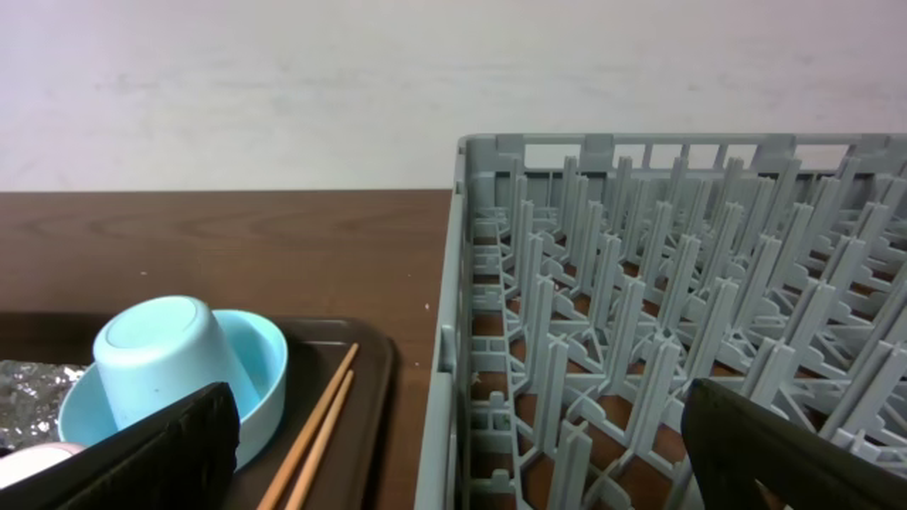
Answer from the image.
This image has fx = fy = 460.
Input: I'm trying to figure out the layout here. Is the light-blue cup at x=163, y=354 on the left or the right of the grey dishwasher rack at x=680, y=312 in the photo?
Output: left
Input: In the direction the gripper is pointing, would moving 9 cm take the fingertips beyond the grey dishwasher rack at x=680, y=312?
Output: no
